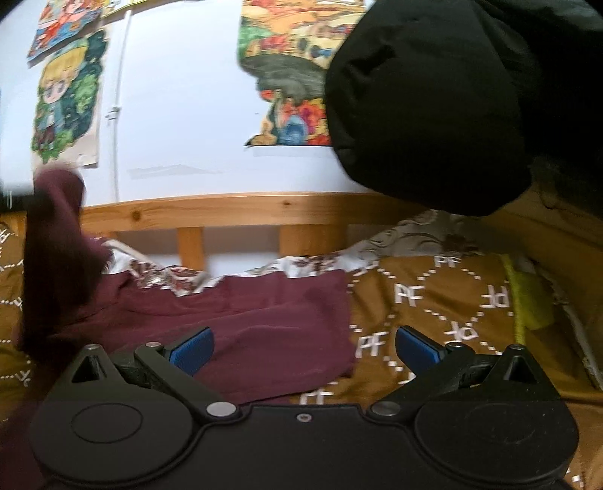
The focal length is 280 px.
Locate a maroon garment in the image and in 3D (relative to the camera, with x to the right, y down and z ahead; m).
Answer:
[264, 320], at (-0.042, 0.065, 0.282)

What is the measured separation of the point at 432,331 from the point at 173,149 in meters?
0.502

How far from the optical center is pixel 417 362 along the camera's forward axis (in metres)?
0.103

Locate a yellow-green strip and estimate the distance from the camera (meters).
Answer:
[528, 298], 0.205 meters

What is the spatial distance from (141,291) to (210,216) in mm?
166

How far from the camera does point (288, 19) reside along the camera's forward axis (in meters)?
0.373

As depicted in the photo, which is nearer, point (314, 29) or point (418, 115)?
point (418, 115)

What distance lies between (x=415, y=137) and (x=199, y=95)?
1.386ft

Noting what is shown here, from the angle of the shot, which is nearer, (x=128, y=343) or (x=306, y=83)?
(x=128, y=343)

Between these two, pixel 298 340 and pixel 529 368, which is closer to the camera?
pixel 529 368

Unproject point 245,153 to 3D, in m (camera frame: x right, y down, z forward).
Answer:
(-0.105, -0.183, 0.464)

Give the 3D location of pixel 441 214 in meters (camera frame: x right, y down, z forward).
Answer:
(0.178, -0.057, 0.337)

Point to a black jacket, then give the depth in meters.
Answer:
(433, 98), 0.152 meters

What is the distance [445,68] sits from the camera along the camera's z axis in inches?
5.36

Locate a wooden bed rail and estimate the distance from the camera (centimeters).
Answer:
(234, 211), 43.4 centimeters

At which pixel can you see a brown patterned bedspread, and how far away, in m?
(433, 302), 0.239 m

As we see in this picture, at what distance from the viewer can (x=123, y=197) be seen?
0.480 m

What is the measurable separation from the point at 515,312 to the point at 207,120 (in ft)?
1.739

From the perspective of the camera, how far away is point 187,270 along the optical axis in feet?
1.444

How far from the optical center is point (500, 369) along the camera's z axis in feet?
0.211

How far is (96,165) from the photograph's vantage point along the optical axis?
0.452 meters

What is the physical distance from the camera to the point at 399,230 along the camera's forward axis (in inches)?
14.18
